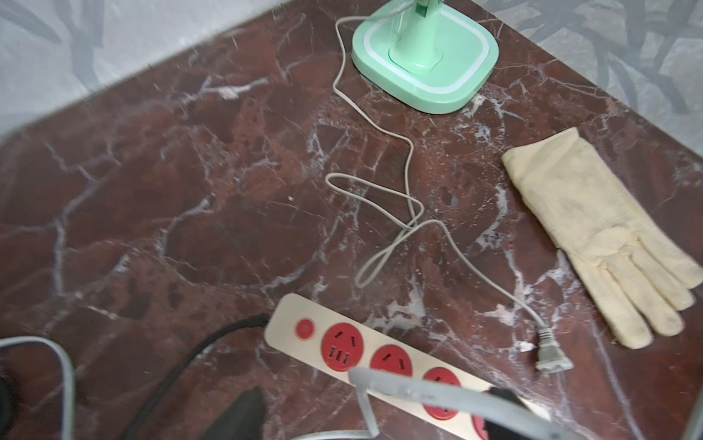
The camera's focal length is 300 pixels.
Q1. depth of point <645, 293>
Use centimetres.
A1. Around 29.1 cm.

Q2. Estimate depth: point <393, 50>. Use centimetres.
A2. Around 43.1 cm.

Q3. When you look at this picture and think about how far things are from the camera, which would you say is nearer, point <205, 163> or point <100, 301>?
A3. Point <100, 301>.

Q4. Between point <370, 6> and point <591, 305>, which is further from where the shot was taken?
A4. Point <370, 6>.

Q5. the depth at point <201, 269>? Use centimetres.
A5. Around 31.3 cm.

